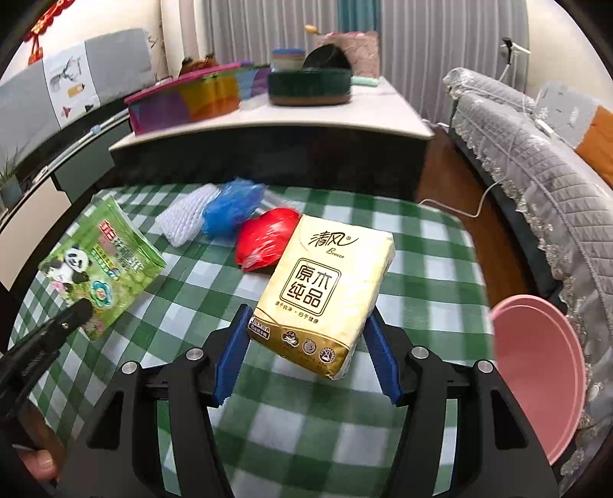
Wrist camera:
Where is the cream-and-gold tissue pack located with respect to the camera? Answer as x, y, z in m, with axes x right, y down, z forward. (0.005, 0.021, 0.099)
